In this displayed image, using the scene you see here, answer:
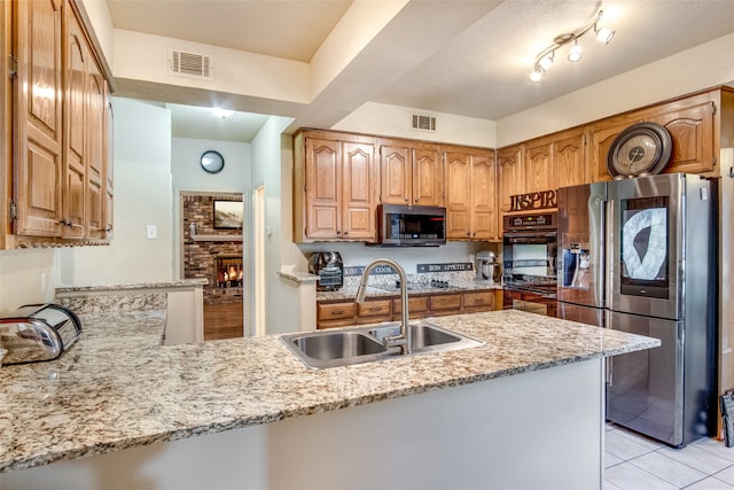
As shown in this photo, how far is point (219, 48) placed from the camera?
2.49 meters

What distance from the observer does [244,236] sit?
5.59m

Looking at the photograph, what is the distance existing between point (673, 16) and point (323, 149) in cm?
249

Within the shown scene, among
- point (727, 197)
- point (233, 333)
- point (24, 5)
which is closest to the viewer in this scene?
point (24, 5)

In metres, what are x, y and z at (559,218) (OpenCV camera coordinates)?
(1.55, -0.21, 3.24)

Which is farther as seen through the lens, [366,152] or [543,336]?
[366,152]

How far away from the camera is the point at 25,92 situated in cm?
103

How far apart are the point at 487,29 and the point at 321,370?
2191 mm

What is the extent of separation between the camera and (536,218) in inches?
140

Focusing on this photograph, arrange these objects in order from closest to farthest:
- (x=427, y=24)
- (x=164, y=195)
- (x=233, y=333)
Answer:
(x=427, y=24)
(x=164, y=195)
(x=233, y=333)

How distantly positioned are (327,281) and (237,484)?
250 cm

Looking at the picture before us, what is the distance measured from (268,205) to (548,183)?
9.19 ft

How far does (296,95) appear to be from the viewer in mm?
2717

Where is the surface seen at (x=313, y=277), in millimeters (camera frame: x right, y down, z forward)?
(-428, 258, 3225)

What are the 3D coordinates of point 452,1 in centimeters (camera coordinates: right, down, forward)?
(33, -95, 156)

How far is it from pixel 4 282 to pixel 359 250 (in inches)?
110

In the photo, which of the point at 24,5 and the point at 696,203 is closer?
the point at 24,5

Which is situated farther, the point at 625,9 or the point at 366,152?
the point at 366,152

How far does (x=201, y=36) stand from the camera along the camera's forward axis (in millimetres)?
2367

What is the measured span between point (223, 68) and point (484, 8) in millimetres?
1634

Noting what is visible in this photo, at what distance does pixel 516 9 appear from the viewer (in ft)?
7.17

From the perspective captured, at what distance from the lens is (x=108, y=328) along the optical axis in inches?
81.3

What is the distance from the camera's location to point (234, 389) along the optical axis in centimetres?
115
